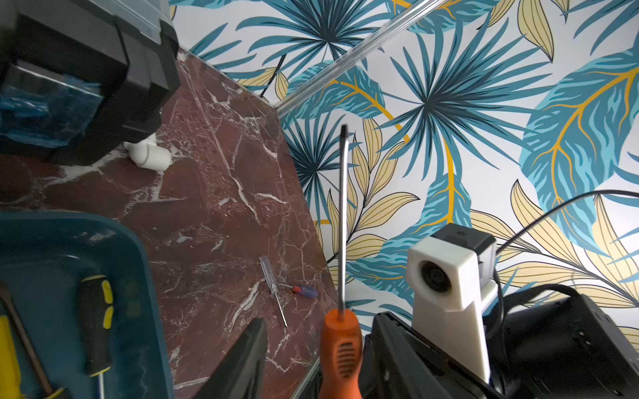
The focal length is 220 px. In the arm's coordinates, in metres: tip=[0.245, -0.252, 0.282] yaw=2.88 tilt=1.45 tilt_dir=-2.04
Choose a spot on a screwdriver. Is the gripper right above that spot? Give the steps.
Screwdriver: at (94, 297)
Where the gripper would land: (319, 325)
Offset right in the picture: about -0.018 m
Offset up in the picture: about 0.068 m
Picture right, in the arm's axes = (cos(yaw), sin(yaw)) = (cos(2.88), sin(2.88)) = (-0.966, 0.259)
Picture up, in the arm's axes = (-sin(yaw), cos(yaw)) = (-0.259, -0.966)
Move = offset right * picture right + offset up * picture up = -0.018 * (-0.966, 0.259) + 0.068 * (-0.259, -0.966) = (0.000, -0.070) m
Target = tip + move = (0.245, -0.252) + (0.000, -0.070) = (0.245, -0.322) m
Length of the move = sqrt(0.000^2 + (-0.070)^2) = 0.070 m
Lined up (within 0.02 m)? 0.070 >= 0.02, so no
